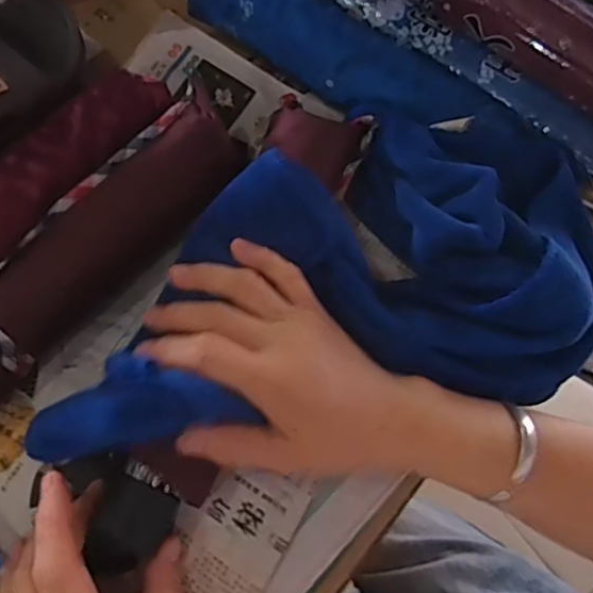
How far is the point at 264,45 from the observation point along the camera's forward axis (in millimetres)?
445

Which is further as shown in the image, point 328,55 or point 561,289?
point 328,55

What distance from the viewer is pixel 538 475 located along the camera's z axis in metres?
0.358

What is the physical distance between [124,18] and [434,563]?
50.4 cm

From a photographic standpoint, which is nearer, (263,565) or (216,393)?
(216,393)

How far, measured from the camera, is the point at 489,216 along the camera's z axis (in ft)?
1.240

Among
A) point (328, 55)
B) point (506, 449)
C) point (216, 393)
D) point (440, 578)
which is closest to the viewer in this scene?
point (216, 393)

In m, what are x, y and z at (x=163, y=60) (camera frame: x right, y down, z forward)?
(-0.101, -0.181, 0.452)

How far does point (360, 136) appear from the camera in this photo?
1.368ft

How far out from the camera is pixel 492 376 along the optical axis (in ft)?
1.264

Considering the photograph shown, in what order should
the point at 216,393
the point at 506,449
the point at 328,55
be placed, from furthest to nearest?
the point at 328,55 → the point at 506,449 → the point at 216,393

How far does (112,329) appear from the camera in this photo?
1.311 ft

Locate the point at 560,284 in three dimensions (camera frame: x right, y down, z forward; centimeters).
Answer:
(14.7, -1.0, 36.4)

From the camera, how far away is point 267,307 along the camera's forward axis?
0.348 meters

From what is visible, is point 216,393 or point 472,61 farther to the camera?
point 472,61

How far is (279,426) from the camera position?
1.079 feet

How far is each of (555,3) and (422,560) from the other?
1.456ft

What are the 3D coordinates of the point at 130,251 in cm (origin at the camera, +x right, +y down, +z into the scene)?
(-10.7, -3.1, 39.5)

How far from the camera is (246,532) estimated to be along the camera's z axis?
36.5 cm

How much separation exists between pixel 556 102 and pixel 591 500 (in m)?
0.253

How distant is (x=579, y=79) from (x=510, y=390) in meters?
0.209

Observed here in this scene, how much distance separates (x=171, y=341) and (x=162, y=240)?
0.341 ft

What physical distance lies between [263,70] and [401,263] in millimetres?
179
